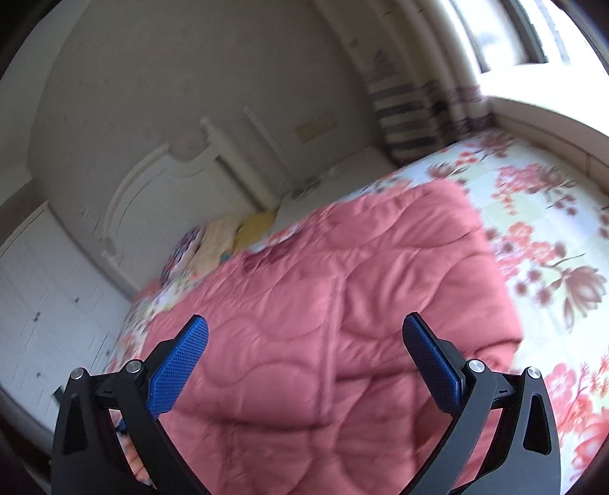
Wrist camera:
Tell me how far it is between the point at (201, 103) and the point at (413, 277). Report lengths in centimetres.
116.3
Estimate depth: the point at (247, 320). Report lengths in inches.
9.1
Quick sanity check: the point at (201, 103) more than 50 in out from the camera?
No.
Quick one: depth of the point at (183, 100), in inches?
33.6
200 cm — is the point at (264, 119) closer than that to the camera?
Yes.
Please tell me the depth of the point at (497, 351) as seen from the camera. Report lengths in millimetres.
101
